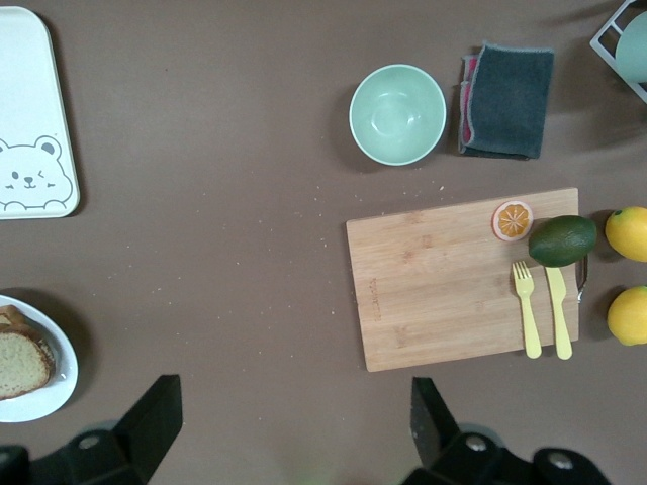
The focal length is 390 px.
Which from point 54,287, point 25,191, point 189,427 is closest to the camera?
point 25,191

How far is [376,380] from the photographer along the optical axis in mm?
623

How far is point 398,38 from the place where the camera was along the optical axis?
513 millimetres

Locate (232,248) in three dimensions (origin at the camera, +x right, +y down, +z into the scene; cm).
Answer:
(-13.8, 0.6, 57.4)

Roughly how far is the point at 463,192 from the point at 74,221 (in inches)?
22.19

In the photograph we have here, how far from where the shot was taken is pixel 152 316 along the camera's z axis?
23.54 inches

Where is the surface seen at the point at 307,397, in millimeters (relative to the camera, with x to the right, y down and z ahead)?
(-29, 248, 630)

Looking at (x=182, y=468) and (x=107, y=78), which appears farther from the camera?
(x=182, y=468)

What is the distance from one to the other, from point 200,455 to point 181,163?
1.579 feet

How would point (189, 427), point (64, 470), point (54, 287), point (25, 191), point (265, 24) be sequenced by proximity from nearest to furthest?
point (64, 470)
point (265, 24)
point (25, 191)
point (54, 287)
point (189, 427)

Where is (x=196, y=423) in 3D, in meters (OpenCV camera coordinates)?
(-0.213, 0.296, 0.640)

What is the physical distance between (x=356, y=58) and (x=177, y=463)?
69.9 centimetres

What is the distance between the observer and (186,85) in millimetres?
524

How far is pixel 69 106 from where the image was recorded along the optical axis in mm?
528

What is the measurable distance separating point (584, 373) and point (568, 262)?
23.3 centimetres

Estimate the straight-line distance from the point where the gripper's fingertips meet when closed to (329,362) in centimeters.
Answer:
46.9

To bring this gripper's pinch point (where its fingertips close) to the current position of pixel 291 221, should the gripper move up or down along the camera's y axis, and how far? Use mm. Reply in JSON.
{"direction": "up", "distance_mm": 92}

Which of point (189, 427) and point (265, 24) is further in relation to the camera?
point (189, 427)

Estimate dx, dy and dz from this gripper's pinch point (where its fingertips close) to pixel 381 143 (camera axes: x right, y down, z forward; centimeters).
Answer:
(8.5, -19.4, 36.1)

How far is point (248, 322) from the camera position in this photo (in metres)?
0.600

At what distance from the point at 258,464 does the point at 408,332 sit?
345 mm

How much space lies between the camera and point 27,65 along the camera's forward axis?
0.511 metres

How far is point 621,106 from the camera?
20.97 inches

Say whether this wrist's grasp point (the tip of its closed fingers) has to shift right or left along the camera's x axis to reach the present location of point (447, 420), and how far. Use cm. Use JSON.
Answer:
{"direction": "right", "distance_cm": 4.7}

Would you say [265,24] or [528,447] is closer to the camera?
[265,24]

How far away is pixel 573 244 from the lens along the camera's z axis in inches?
19.64

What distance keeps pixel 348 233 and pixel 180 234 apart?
0.244 m
